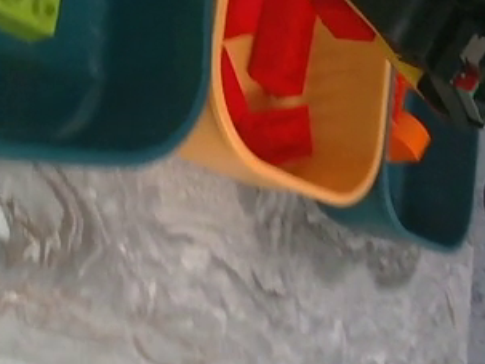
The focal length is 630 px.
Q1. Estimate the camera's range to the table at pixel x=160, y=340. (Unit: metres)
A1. 0.341m.

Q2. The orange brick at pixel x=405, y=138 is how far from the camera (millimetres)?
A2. 513mm.

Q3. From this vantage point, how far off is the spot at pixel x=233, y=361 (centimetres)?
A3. 38.7cm.

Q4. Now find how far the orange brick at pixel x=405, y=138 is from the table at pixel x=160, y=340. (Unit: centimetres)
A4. 27.4cm.

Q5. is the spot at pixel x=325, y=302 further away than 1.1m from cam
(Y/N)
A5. N.

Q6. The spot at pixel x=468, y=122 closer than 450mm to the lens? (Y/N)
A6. Y.

